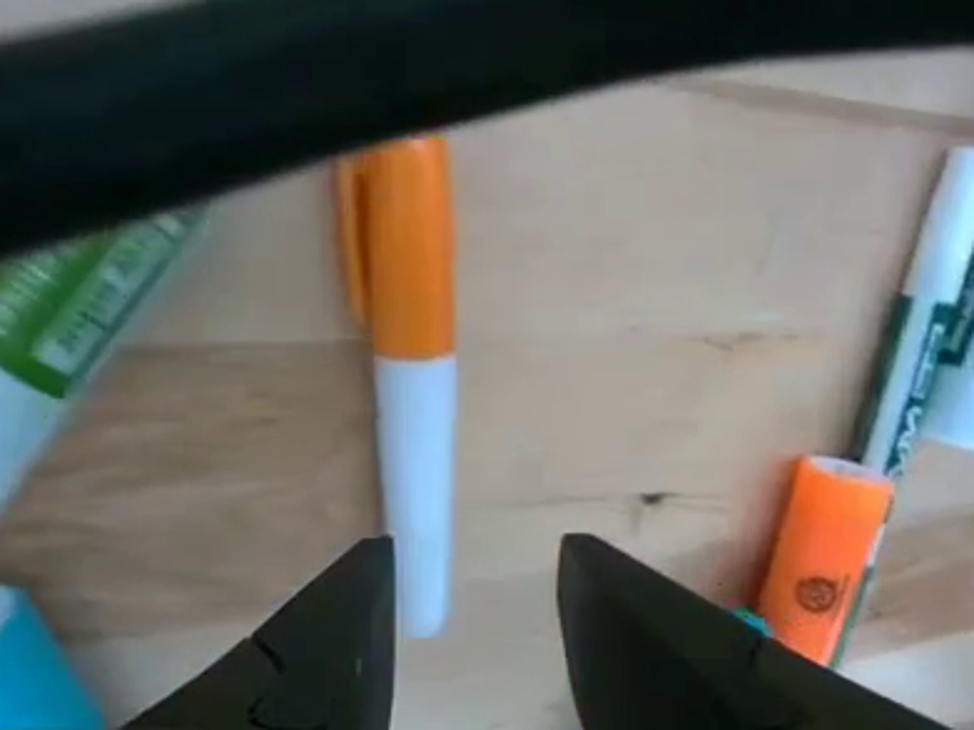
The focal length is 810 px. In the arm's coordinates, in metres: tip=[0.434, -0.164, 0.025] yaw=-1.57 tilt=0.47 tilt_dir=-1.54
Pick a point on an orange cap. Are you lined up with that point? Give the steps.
Orange cap: at (407, 345)
Where the gripper would land: (416, 519)
Error right in the image ≈ -0.002 m
Error up in the image ≈ 0.028 m
Image right, in the arm's axes = (cos(yaw), sin(yaw)) = (cos(-1.57), sin(-1.57)) = (0.001, -1.000)
Image up, in the arm's axes = (-sin(yaw), cos(yaw)) = (1.000, 0.001)
Move = error right × image right + error up × image up = -0.002 × (0.001, -1.000) + 0.028 × (1.000, 0.001) = (0.028, 0.002) m
New position = tip + move = (0.434, -0.164) + (0.028, 0.002) = (0.462, -0.162) m
Distance to move = √(0.028² + 0.002²) = 0.028 m
Lined up (within 0.02 m)? 0.028 ≥ 0.02, so no
